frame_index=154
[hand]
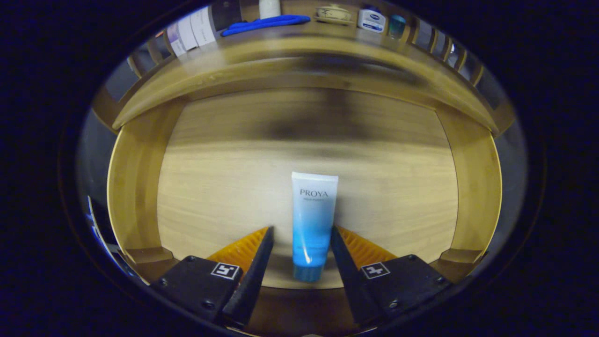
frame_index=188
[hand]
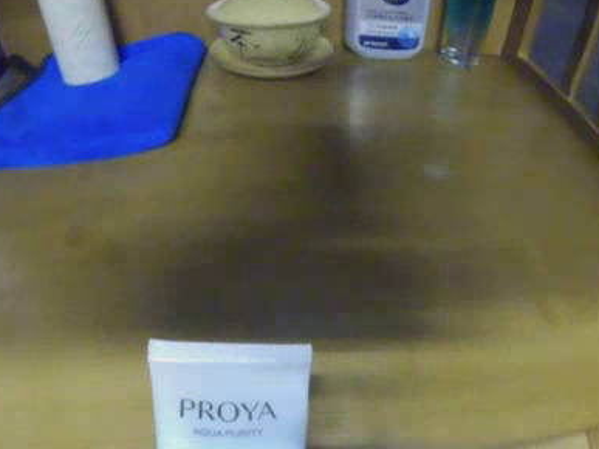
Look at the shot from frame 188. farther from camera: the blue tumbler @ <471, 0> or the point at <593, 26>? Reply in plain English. Out of the blue tumbler @ <471, 0> and the point at <593, 26>, the one further from the camera is the blue tumbler @ <471, 0>.
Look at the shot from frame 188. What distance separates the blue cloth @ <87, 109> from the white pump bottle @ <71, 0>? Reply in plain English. The distance from the blue cloth @ <87, 109> to the white pump bottle @ <71, 0> is 3.7in.
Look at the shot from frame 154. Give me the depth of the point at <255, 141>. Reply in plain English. The camera sees the point at <255, 141> at a depth of 7.3in.
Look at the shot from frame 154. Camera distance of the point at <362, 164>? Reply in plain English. Along the camera's viewing axis, the point at <362, 164> is 7.1in out.
